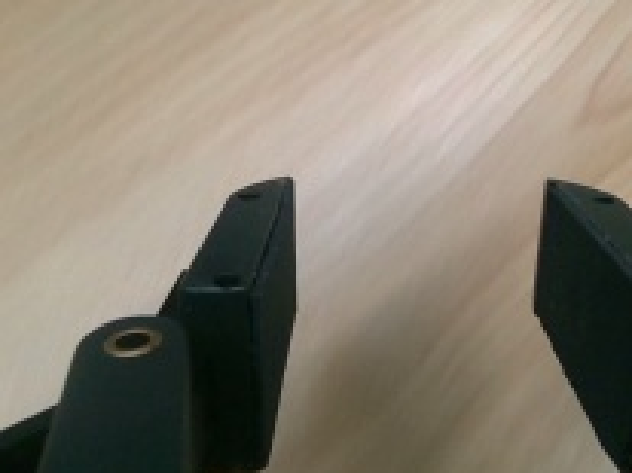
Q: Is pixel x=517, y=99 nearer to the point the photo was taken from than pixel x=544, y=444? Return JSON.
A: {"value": false}
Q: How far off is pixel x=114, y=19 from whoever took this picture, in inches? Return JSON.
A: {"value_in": 6.3}
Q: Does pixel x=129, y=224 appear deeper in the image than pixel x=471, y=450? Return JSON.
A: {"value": true}
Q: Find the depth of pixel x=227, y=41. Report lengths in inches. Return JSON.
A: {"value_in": 6.1}
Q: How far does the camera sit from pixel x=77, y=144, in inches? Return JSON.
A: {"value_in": 5.8}
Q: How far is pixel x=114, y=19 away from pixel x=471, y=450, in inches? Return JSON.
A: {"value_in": 4.9}
